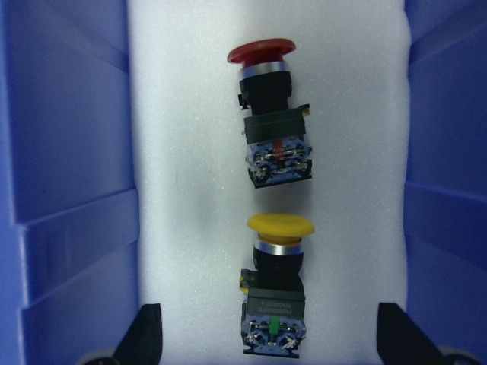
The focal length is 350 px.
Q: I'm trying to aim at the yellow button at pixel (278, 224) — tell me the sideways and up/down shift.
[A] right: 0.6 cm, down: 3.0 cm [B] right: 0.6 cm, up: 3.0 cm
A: B
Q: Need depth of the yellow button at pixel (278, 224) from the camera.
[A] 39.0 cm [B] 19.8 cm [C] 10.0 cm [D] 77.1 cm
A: B
